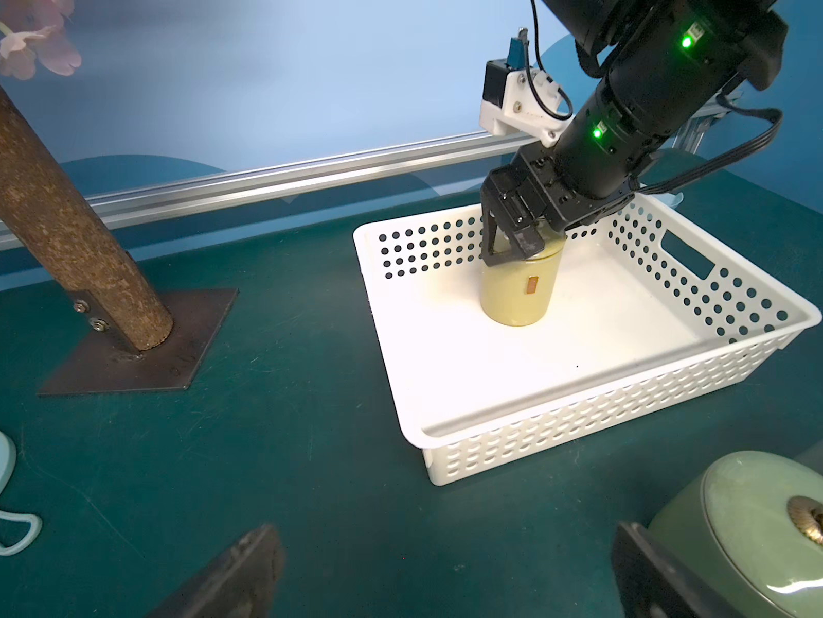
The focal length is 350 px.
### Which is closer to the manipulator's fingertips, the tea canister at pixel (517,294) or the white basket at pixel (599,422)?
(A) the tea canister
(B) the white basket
(B) the white basket

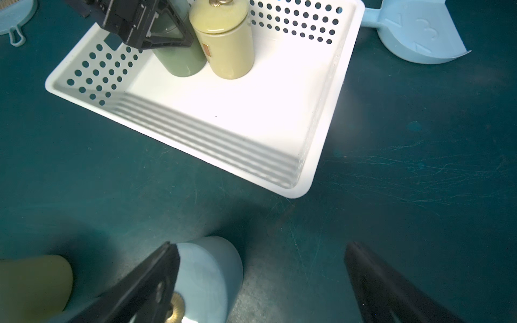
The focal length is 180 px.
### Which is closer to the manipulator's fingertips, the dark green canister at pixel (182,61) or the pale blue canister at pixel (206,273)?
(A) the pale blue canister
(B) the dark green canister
(A) the pale blue canister

